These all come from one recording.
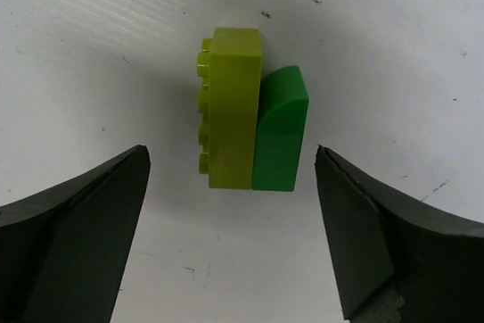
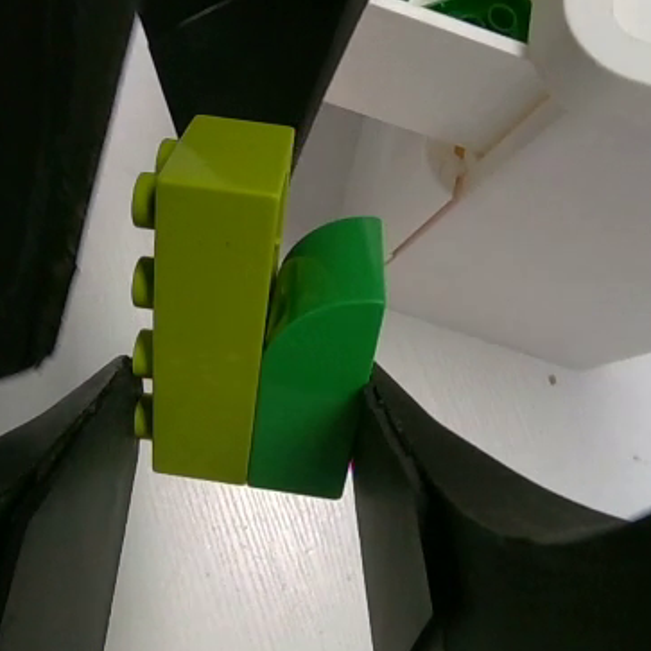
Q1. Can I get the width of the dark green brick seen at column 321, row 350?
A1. 0.7 inches

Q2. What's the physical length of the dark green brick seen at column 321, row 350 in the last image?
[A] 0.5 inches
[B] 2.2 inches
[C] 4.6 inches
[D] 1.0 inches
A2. B

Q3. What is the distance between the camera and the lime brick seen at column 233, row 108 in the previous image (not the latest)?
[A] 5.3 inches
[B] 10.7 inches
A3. A

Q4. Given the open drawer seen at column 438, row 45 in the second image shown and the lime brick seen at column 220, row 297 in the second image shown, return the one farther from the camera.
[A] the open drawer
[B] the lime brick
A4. A

